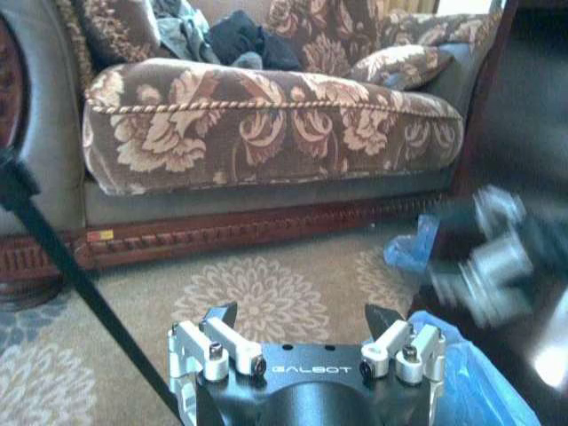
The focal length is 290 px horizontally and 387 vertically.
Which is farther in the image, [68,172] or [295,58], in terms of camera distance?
[295,58]

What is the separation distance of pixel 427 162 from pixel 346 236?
380mm

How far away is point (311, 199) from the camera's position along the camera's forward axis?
3.295 feet

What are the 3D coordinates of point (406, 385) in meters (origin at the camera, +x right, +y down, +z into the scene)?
(0.050, 0.054, 0.122)

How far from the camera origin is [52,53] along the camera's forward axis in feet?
1.930

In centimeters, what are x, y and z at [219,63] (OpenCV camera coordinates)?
(-26.6, -44.5, 112.4)

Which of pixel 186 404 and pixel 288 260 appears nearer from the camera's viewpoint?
pixel 186 404

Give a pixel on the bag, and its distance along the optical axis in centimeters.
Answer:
[483, 377], 40.4 centimeters

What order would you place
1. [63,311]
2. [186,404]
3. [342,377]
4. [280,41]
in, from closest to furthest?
[342,377]
[186,404]
[63,311]
[280,41]

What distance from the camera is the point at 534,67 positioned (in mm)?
604

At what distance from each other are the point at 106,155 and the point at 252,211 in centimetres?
41.7

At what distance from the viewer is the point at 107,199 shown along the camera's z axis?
713 millimetres

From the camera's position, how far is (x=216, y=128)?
71.1cm

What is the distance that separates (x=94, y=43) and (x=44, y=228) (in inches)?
19.54

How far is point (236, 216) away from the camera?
2.933 ft

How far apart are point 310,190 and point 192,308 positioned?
0.464 m

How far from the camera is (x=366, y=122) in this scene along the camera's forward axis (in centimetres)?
91.8

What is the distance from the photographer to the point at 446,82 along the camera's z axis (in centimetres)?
124.8
